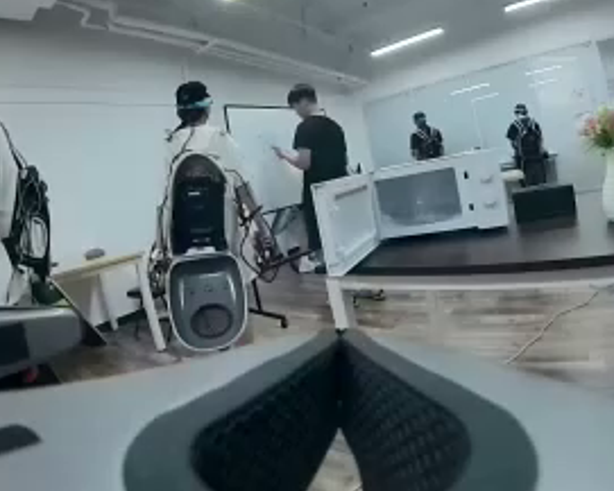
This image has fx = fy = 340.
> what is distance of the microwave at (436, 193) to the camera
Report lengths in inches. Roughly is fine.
43 inches.
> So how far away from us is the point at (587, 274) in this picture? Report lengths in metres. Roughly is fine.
0.61 metres.
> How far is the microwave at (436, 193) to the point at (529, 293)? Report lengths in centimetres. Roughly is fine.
167 centimetres.
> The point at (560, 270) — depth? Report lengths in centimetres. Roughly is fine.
65 centimetres.
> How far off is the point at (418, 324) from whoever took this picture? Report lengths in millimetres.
2261 millimetres.
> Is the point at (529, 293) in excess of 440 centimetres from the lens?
No.
